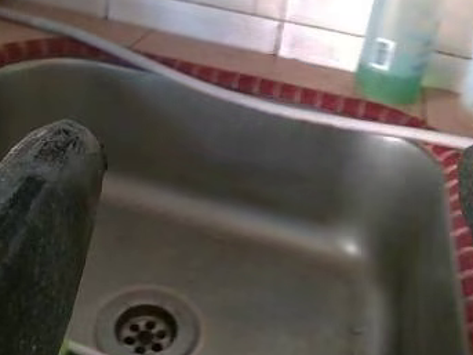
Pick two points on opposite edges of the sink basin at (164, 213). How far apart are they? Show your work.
Physical size ~ 23.5 cm
Opposite edges: (105, 353), (214, 98)
Size in the image = sqrt((214 - 105)**2 + (353 - 98)**2) = 277 px
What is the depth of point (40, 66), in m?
0.523
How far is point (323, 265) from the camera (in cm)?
52.5
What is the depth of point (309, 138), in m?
0.496
